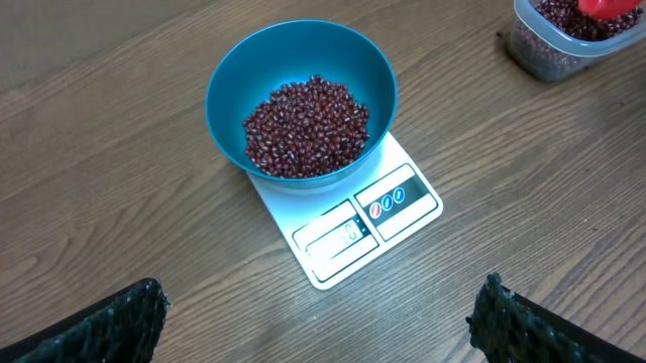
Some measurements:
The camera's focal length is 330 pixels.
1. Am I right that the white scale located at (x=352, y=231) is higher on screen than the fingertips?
Yes.
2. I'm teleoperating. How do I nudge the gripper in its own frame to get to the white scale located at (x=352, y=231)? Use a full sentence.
Using the gripper's own axes, the move from the fingertips to the white scale located at (x=352, y=231) is 2.8 cm to the right, 11.2 cm down and 19.7 cm forward.
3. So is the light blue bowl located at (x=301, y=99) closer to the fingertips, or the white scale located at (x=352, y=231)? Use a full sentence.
Given the light blue bowl and the white scale, the closer one to the gripper is the white scale.
